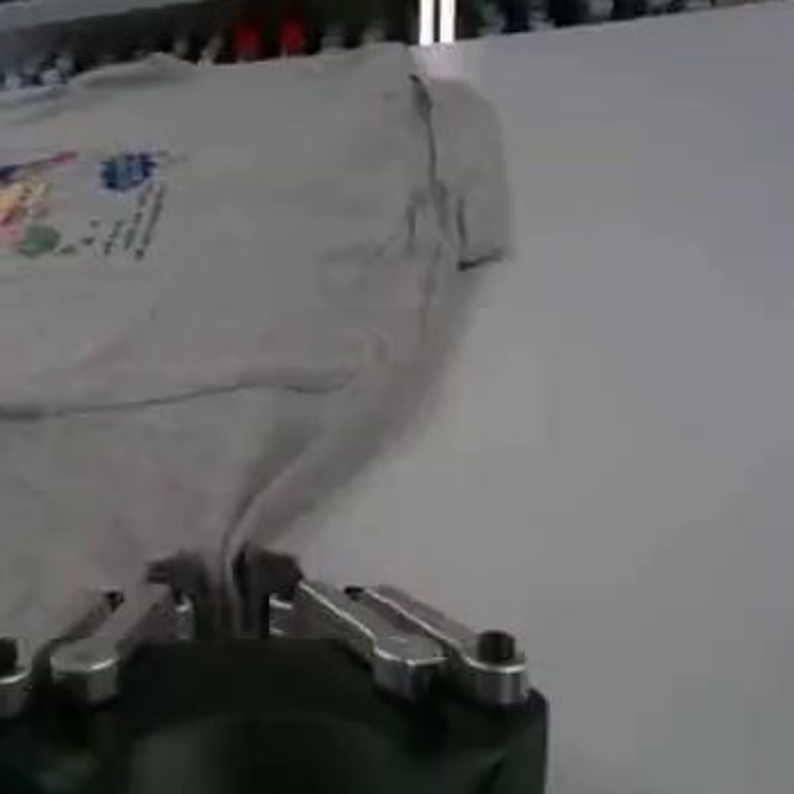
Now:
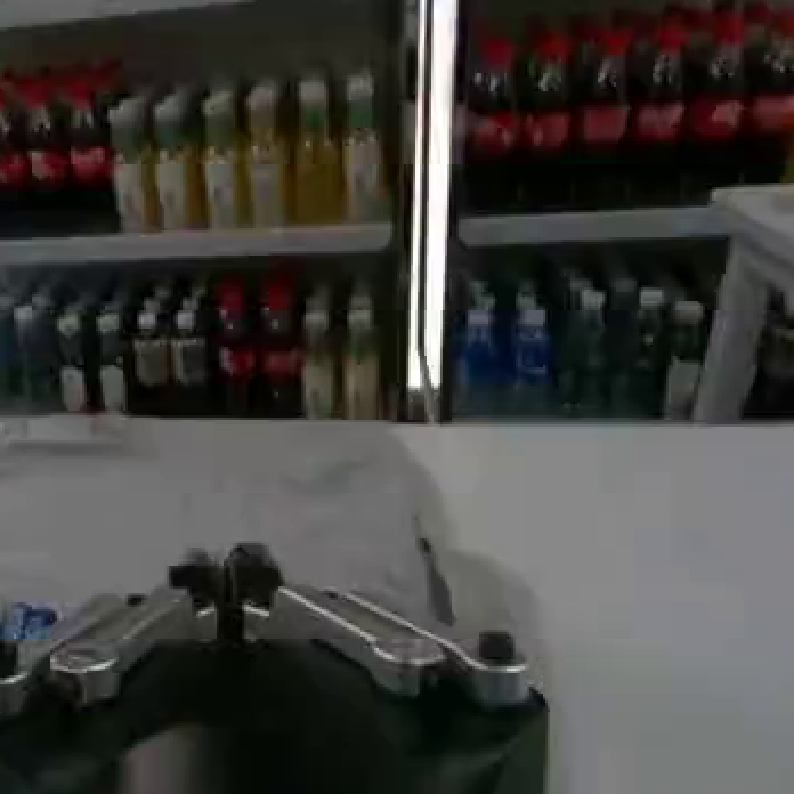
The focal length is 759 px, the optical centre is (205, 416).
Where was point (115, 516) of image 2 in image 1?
[175, 122]
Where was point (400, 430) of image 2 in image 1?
[402, 50]
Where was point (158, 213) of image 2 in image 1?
out of view
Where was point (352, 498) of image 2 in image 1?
[362, 90]
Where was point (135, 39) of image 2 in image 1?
out of view
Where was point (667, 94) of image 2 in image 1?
out of view
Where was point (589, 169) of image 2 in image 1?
out of view
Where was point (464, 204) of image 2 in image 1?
out of view
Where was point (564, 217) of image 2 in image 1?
out of view
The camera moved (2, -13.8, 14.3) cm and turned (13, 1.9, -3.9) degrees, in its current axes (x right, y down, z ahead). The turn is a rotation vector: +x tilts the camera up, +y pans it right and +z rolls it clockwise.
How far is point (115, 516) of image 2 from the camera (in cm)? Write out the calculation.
In image 1: (175, 122)
Lens distortion: small
Corrected for the turn = (175, 122) rotated by (-13, -1.9, 3.9) degrees = (165, 305)
Parallax in y = 305 - 516 = -211 px
Pixels from centre = 305 - 416 = -111 px
Depth = (focal length * move down - pixels from centre * move ahead) / parallax = (759 * (-13.8) - (-111) * 14.3) / (-211) = (-10474.2 - (-1587.3)) / (-211) = -8886.9 / (-211) = 42.1 cm
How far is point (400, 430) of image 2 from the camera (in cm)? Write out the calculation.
In image 1: (402, 50)
Lens distortion: small
Corrected for the turn = (402, 50) rotated by (-13, -1.9, 3.9) degrees = (378, 258)
Parallax in y = 258 - 430 = -172 px
Pixels from centre = 258 - 416 = -158 px
Depth = (focal length * move down - pixels from centre * move ahead) / parallax = (759 * (-13.8) - (-158) * 14.3) / (-172) = (-10474.2 - (-2259.4)) / (-172) = -8214.8 / (-172) = 47.8 cm
